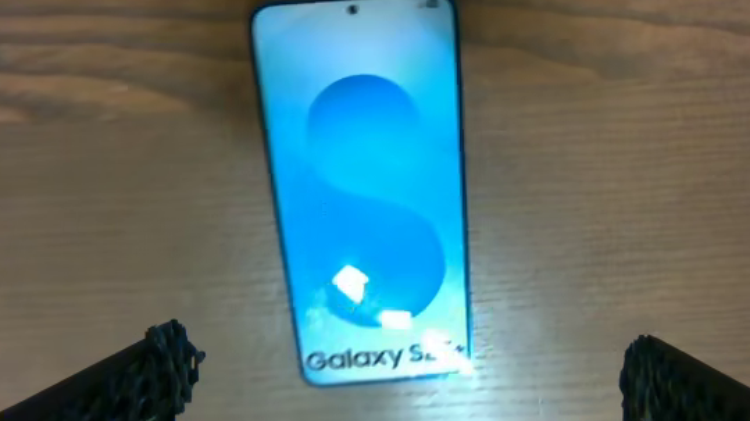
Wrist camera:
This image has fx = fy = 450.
how much left or right till im lined up with the phone seen at (356, 56)
=> 0.7 inches left
How far forward of the tool tip is the phone seen at (356, 56), along the tool axis?
=> about 3.9 inches
My hand camera: how far up or down to the phone seen at (356, 56) from my aim?
=> 1.9 inches up
